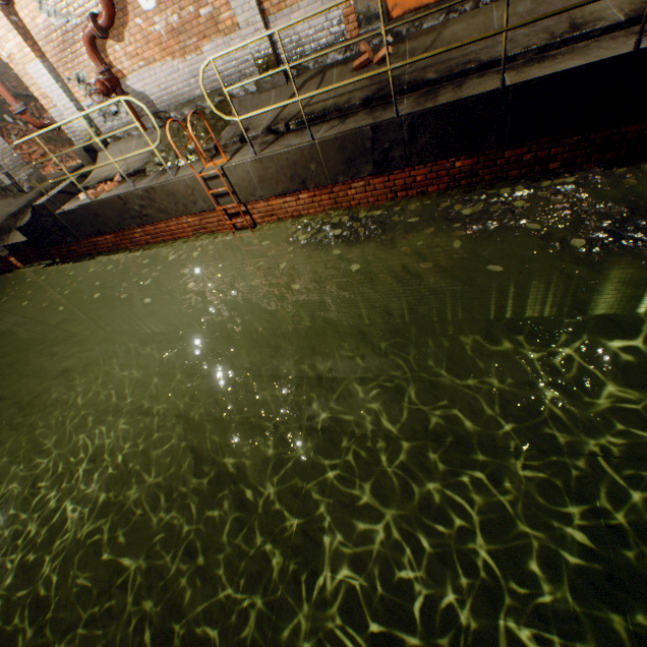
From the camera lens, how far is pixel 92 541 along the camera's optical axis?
751 centimetres

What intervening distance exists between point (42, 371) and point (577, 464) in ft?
54.2

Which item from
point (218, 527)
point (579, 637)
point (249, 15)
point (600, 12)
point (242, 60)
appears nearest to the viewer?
point (600, 12)

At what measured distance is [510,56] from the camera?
4.26 meters

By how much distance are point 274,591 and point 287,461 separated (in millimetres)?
2263

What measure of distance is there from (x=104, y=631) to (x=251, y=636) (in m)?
3.23

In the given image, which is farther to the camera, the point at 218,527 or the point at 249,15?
the point at 218,527

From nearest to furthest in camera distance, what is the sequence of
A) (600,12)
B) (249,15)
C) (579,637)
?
(600,12)
(579,637)
(249,15)

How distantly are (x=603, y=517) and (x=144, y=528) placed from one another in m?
8.94

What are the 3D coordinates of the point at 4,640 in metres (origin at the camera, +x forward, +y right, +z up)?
(6.70, -6.56, -6.51)

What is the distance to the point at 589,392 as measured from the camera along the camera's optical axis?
596 cm

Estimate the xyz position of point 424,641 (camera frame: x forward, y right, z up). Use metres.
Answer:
(4.90, 1.52, -4.78)

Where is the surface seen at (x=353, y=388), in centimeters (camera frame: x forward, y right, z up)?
(765, 70, -151)

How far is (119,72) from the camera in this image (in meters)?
6.83

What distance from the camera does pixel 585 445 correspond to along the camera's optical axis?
18.4 feet

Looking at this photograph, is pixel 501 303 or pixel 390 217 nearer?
pixel 390 217

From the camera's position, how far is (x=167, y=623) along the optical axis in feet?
20.1

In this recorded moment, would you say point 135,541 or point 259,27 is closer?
point 259,27

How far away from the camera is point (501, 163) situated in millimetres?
4542

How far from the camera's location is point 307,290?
743cm

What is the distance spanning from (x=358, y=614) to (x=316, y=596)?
738mm

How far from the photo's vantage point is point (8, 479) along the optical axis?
9.72 metres

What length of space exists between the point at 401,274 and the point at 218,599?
23.3 feet
